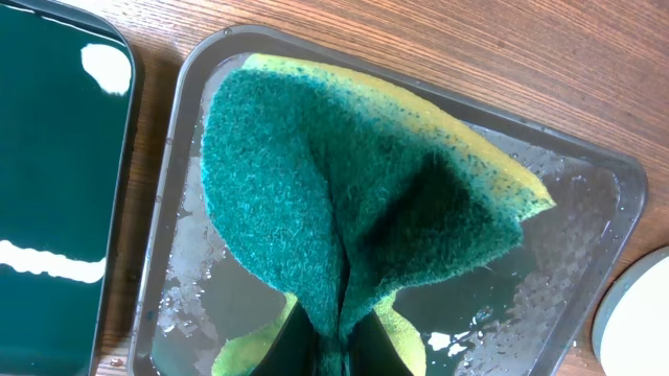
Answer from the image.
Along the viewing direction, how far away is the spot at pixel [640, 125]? 30.4 cm.
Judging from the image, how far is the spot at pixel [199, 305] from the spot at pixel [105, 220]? 9.2 cm.
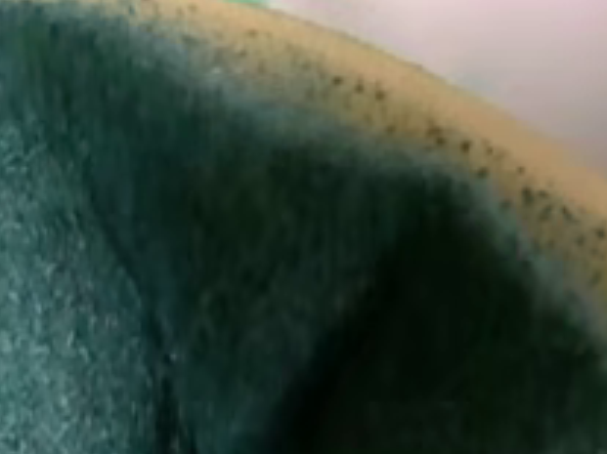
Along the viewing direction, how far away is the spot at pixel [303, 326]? 8.1 cm.
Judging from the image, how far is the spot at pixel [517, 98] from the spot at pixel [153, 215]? 5.7 cm.
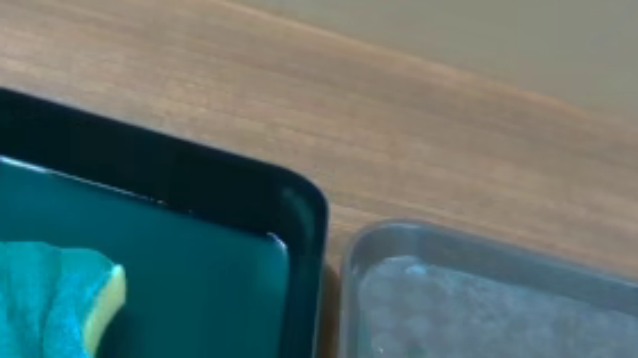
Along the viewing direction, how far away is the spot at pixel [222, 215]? 37.2 cm.
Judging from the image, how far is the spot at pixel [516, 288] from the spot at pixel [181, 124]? 21.2 cm.
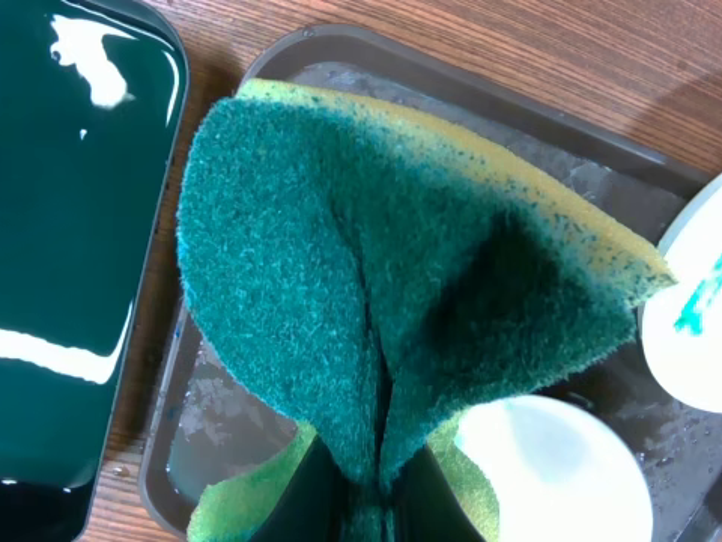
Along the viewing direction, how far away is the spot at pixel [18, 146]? 22.4 cm.
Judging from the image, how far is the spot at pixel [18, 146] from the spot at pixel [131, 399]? 14.0 cm.
